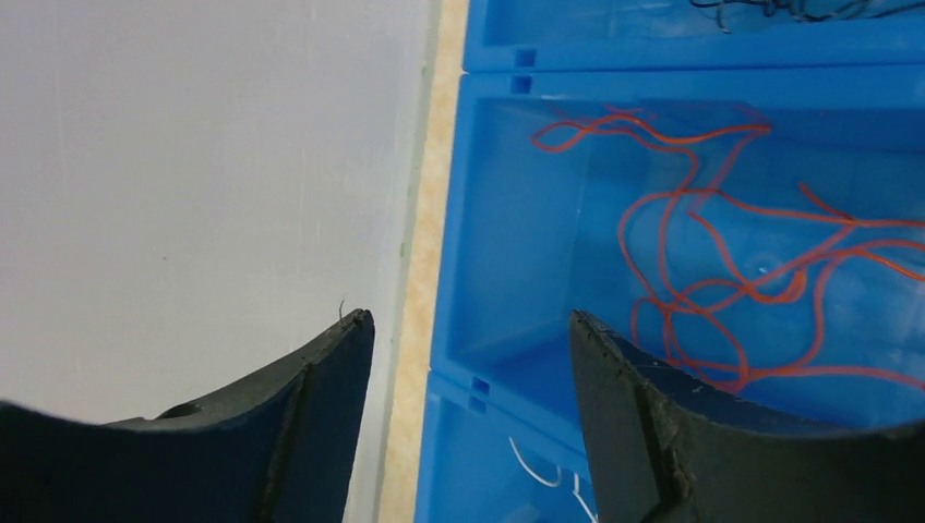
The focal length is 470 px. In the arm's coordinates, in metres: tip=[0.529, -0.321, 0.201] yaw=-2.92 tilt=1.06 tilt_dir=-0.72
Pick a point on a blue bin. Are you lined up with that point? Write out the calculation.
Blue bin: pixel (624, 46)
Spot straight below the gripper: (685, 278)
Offset right in the image ~ 0.019 m (as if seen from straight overhead; perspective puts the point's pixel left of the landing spot)
Offset up in the image ~ 0.094 m
Image right, in the arm's axes = (cos(yaw), sin(yaw)) = (cos(-2.92), sin(-2.92)) = (-0.976, -0.220)
Image up, in the arm's axes = (-sin(yaw), cos(yaw)) = (0.220, -0.976)
Move = offset right * image right + offset up * image up = 0.019 * (-0.976, -0.220) + 0.094 * (0.220, -0.976) = (0.002, -0.096) m
Goal = tip + move = (0.529, -0.321) + (0.002, -0.096) = (0.531, -0.417) m
Distance to move = sqrt(0.002**2 + (-0.096)**2) = 0.096 m
Lined up (within 0.02 m)? 0.096 >= 0.02, so no
